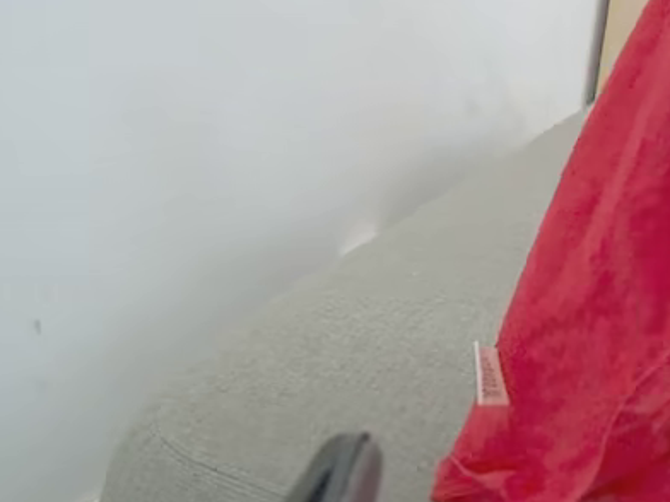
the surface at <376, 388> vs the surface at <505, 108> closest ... The surface at <376, 388>
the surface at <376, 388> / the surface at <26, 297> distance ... 34 centimetres
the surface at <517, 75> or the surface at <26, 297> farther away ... The surface at <517, 75>
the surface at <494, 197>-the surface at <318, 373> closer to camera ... The surface at <318, 373>
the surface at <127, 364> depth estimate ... 81 centimetres
